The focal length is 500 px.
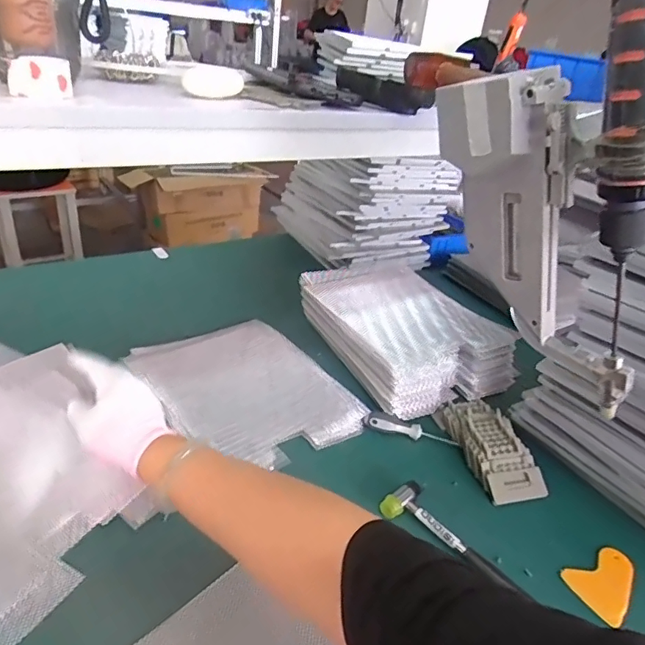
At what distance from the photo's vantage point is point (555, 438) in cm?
73.6

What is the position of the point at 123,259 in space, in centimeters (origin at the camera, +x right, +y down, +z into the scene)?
(-44.6, -14.1, 112.3)

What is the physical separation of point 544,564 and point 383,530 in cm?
34.4

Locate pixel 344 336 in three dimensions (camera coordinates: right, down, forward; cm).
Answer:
(3.8, 2.5, 88.6)

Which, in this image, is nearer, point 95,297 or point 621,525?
point 621,525

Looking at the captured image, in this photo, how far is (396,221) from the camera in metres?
1.206

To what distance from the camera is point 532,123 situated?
30.5cm

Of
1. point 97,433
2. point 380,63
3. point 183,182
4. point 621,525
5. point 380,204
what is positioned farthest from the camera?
point 183,182

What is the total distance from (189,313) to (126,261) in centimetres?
19.0

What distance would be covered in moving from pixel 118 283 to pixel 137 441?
65.9 centimetres

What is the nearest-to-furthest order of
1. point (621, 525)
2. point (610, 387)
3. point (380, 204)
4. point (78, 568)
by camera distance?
point (610, 387)
point (78, 568)
point (621, 525)
point (380, 204)

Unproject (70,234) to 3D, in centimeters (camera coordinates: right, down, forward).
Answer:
(-118.0, -41.2, 235.0)

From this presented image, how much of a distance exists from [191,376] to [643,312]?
634mm

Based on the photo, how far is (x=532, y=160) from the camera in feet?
1.031

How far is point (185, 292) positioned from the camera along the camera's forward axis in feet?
3.660

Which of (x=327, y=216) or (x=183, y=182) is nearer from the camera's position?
(x=327, y=216)

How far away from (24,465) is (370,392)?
0.495m

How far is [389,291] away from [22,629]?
2.507 ft

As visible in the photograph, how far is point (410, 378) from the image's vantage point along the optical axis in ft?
2.552

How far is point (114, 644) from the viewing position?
19.17 inches

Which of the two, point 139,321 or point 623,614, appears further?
point 139,321

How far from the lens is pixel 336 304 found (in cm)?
91.8

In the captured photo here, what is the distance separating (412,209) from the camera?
121.5 centimetres
